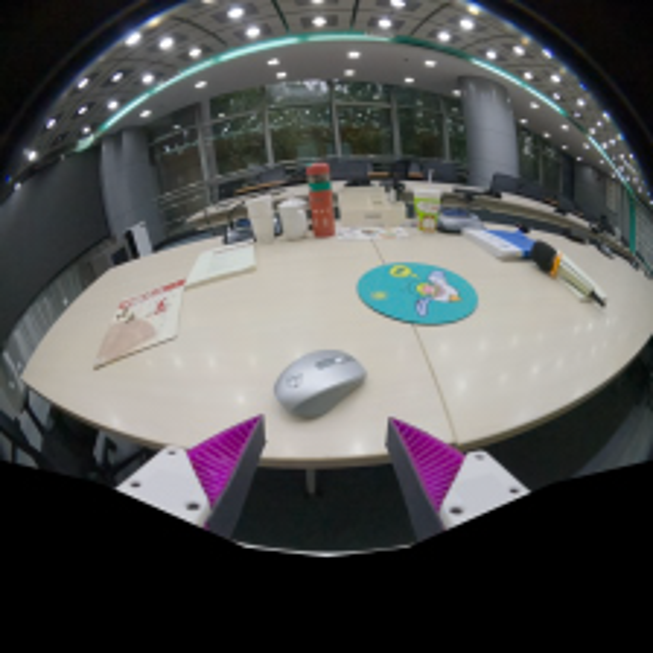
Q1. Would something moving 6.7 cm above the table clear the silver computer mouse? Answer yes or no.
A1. yes

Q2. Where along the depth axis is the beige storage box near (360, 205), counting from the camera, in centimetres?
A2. 79 cm

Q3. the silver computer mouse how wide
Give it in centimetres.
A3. 6 cm

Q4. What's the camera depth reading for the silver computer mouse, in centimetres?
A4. 24 cm

